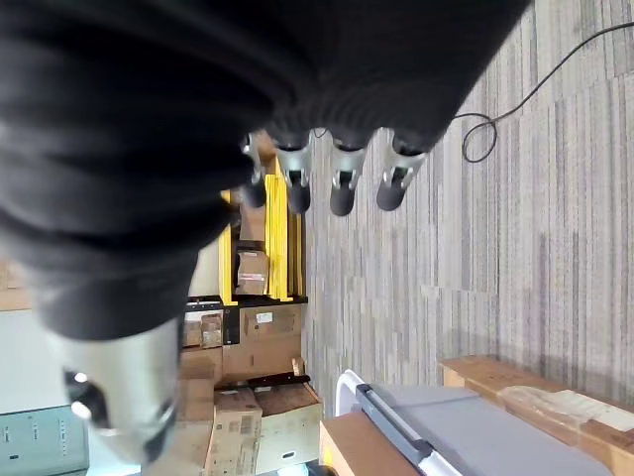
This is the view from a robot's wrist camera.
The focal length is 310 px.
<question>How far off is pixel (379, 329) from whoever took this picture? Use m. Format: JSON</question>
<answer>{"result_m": 1.409}</answer>
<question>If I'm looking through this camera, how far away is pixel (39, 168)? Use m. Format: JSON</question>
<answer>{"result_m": 0.057}</answer>
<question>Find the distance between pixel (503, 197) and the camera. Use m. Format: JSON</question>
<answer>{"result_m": 0.870}</answer>
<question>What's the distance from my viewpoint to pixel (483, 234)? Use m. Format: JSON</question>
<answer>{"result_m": 0.925}</answer>
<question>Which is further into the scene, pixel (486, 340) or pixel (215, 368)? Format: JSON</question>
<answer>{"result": "pixel (215, 368)"}</answer>
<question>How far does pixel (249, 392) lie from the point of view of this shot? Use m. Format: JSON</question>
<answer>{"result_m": 2.052}</answer>
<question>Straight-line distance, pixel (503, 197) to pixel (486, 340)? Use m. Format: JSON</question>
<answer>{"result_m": 0.416}</answer>
